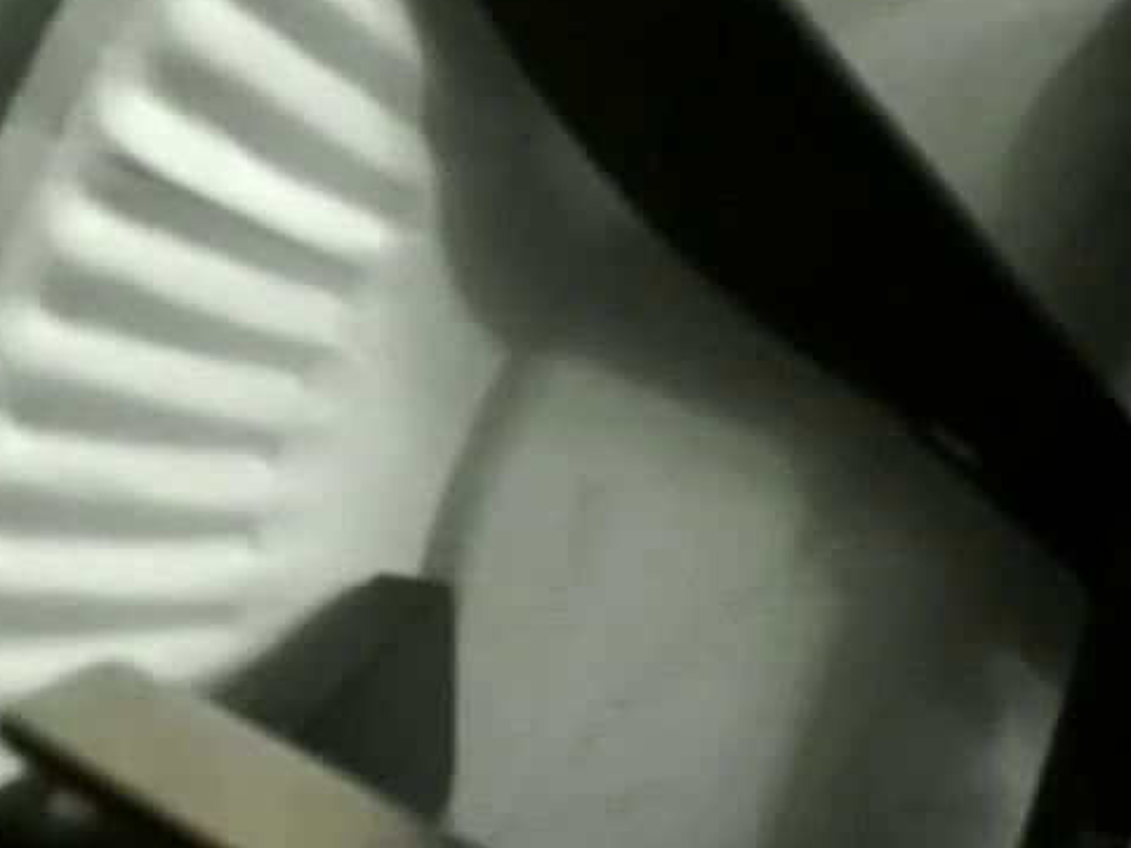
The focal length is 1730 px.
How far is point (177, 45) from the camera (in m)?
0.125
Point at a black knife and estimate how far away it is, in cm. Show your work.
Pixel: (679, 62)
Edge pixels: (605, 176), (802, 15)
Apparent span = sqrt((802 - 605)**2 + (176 - 15)**2) = 254 px
True span ~ 2.0 cm
Distance from the camera = focal length * true span / apparent span = 1730 * 2.0 / 254 = 13.6 cm
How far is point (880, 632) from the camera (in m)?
0.150
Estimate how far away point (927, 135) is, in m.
0.140
